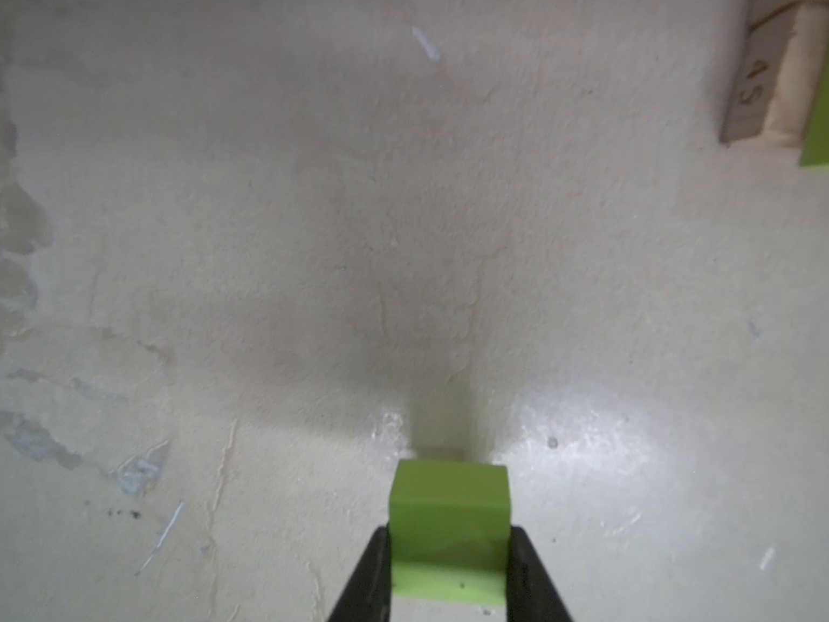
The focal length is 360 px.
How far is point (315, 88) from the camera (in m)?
0.097
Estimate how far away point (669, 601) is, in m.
0.129
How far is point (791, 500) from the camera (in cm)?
11.8
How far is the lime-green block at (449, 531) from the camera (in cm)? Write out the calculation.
True size ≈ 3.0 cm
Edge pixels: (389, 526), (509, 536)
Size in pixels = √((509 − 389)² + (536 − 526)²) = 120 px
Distance = focal length × true size ÷ size in pixels = 360 × 3.0 ÷ 120 = 9.0 cm
